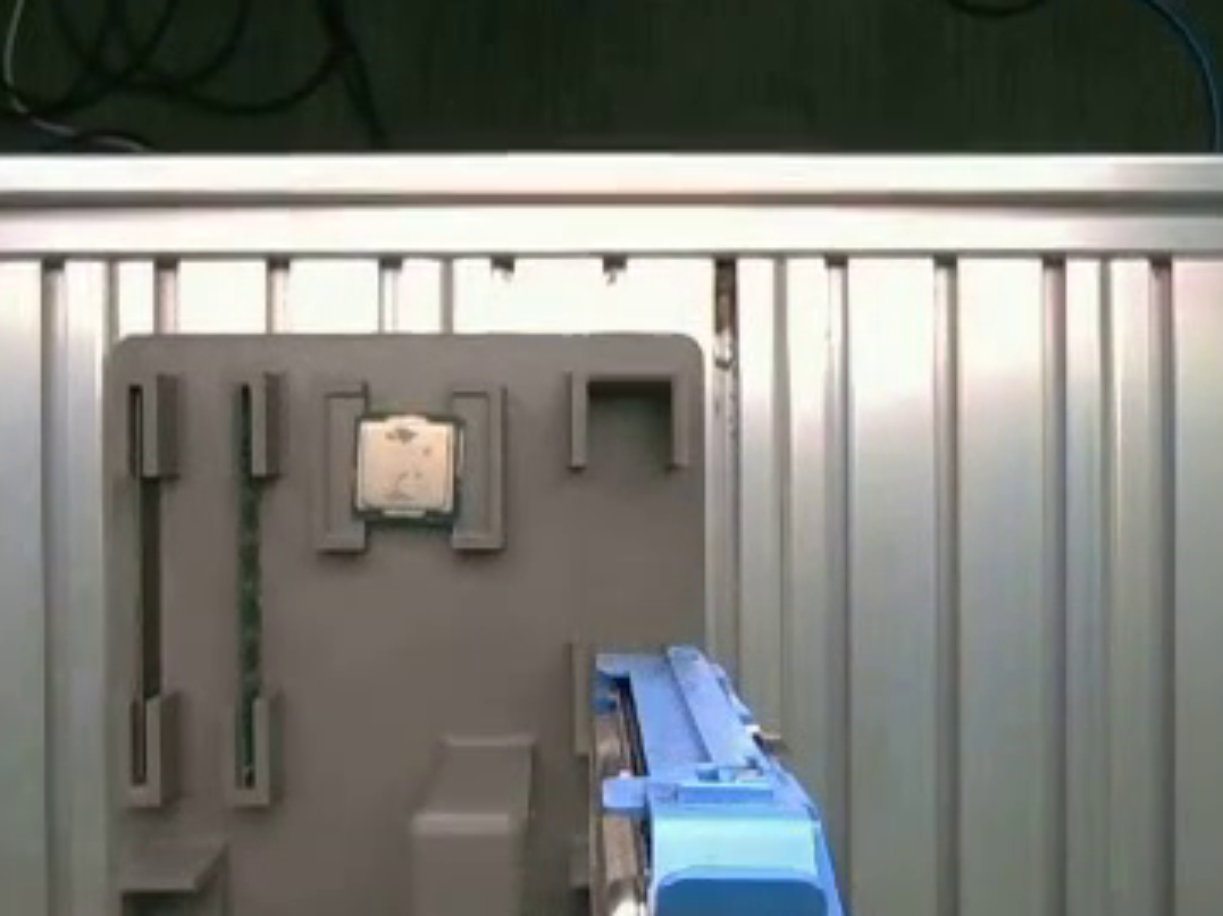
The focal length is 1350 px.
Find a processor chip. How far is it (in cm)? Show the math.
Position in the image: (407, 454)
Endpoints: (405, 417), (405, 519)
Size in pixels = 519 - 417 = 102 px
Physical size ≈ 3.5 cm
Distance = focal length · physical size / size in pixels = 1350 · 3.5 / 102 = 46.3 cm
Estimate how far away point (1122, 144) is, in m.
1.344
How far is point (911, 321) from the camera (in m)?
0.488
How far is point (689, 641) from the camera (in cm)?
47.8
